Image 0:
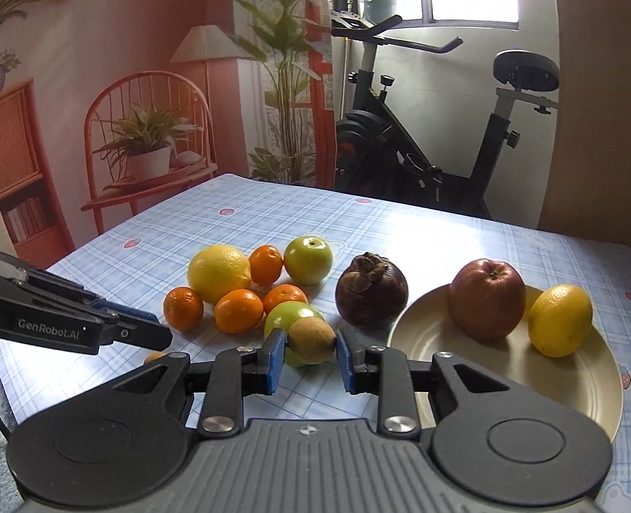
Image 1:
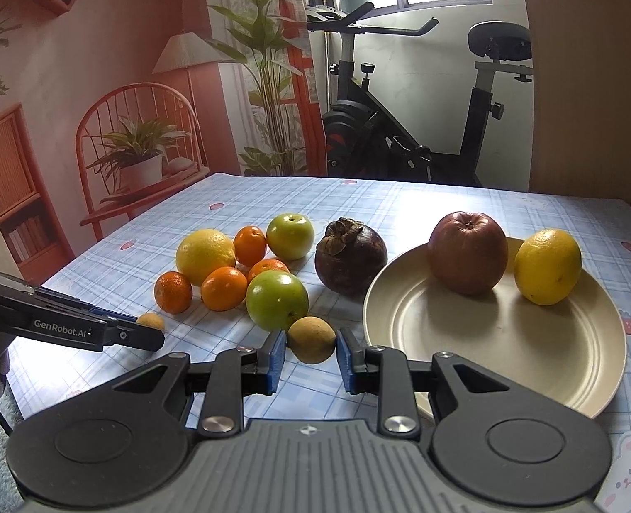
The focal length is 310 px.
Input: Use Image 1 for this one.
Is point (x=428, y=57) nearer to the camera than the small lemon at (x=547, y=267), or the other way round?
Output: the small lemon at (x=547, y=267)
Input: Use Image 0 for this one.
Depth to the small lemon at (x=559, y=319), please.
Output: approx. 6.7 inches
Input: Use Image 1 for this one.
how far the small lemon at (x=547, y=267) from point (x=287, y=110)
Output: approx. 42.5 inches
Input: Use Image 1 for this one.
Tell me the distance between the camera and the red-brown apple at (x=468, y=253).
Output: approx. 7.9 inches
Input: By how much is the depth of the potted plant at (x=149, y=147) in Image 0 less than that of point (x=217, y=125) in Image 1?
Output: 5.4 inches
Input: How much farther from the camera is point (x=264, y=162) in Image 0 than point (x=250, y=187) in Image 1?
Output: 19.8 inches
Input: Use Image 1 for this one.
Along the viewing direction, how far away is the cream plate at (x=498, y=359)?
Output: approx. 6.6 inches
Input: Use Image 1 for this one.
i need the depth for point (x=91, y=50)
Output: approx. 22.4 inches
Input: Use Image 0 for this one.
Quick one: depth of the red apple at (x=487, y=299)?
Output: approx. 7.7 inches
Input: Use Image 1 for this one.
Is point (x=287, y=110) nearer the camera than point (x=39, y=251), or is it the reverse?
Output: point (x=39, y=251)
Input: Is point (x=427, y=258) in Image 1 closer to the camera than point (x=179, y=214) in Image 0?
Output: yep
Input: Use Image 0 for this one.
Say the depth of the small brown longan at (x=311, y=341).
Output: approx. 5.3 inches
